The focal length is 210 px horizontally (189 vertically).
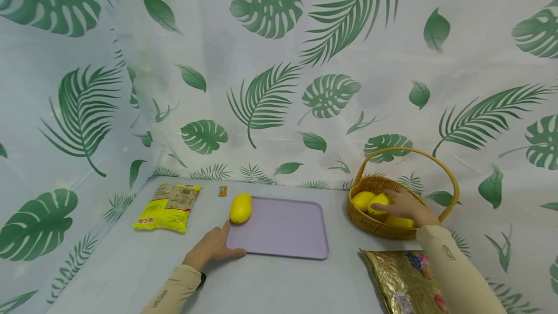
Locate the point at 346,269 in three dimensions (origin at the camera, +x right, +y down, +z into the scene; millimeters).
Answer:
(205, 334, 567)

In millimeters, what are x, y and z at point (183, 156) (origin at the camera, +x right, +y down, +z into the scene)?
(-301, -2, 725)

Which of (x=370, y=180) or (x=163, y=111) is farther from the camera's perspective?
(x=370, y=180)

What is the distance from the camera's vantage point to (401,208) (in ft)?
1.739

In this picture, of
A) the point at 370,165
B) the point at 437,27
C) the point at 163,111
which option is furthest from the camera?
the point at 370,165

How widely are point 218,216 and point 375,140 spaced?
568mm

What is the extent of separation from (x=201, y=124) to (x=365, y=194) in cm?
60.0

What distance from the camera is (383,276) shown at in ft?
1.722

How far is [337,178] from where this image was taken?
789mm

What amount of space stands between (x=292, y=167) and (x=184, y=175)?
40.7 cm

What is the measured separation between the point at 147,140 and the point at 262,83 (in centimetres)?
38.9

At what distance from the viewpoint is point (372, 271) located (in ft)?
1.787

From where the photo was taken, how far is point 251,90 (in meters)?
0.559

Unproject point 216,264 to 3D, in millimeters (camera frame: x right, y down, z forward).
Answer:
(-137, 304, 540)

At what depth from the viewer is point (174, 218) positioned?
612mm

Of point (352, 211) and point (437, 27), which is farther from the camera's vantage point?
point (352, 211)

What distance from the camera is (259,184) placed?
0.823 meters

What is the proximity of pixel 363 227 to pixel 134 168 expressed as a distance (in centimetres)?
75.1

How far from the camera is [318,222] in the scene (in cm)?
68.0

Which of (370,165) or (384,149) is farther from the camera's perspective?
(370,165)

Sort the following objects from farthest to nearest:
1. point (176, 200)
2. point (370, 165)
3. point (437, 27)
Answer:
point (370, 165)
point (176, 200)
point (437, 27)

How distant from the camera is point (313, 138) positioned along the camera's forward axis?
651 mm

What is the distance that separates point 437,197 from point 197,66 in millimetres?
847
